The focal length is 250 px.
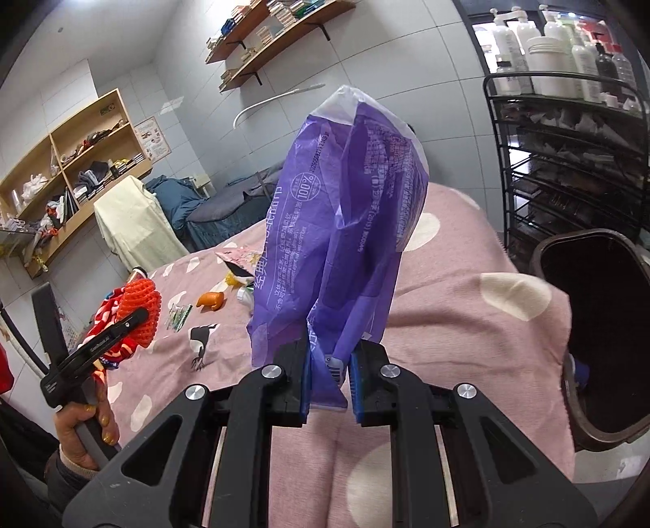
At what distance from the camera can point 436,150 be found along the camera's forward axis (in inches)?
45.18

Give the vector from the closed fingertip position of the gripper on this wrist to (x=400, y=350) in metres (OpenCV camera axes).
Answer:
(0.053, 0.031, 0.049)

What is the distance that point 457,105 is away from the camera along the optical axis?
915 mm

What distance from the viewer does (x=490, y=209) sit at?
1.157 meters

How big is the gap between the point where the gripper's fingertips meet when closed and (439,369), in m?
0.085

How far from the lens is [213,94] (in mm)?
1768

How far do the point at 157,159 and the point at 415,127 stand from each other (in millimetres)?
2823

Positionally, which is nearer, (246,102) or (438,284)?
(438,284)

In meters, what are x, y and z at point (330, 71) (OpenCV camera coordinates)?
(0.010, -1.114, 1.151)

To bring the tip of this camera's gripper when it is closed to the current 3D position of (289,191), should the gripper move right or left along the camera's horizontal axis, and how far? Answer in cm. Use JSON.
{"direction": "left", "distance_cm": 1.9}

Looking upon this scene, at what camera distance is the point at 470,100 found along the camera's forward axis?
85.7 cm

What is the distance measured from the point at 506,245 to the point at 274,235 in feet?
2.933

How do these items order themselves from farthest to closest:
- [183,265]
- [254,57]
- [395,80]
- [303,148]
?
[254,57] → [395,80] → [183,265] → [303,148]

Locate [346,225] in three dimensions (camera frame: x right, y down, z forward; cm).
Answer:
(0.6, -1.3, 9.0)

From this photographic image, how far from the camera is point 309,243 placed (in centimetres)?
10.3

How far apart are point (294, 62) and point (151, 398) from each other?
175.2 centimetres

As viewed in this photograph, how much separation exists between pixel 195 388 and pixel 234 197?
5.210ft

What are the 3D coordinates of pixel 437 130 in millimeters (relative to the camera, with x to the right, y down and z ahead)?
(559, -679, 1073)

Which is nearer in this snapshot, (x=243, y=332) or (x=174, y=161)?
(x=243, y=332)

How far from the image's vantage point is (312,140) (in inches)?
4.01

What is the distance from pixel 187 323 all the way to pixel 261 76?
5.856 ft

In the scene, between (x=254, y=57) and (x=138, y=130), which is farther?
(x=138, y=130)

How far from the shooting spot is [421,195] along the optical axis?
3.84 inches

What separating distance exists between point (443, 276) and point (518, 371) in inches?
4.61

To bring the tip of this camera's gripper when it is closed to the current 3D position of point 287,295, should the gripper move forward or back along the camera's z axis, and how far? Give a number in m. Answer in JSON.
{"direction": "back", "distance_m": 0.021}

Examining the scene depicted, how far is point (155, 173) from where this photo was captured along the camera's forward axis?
2307 mm

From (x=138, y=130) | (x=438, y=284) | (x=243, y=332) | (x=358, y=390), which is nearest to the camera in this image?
(x=358, y=390)
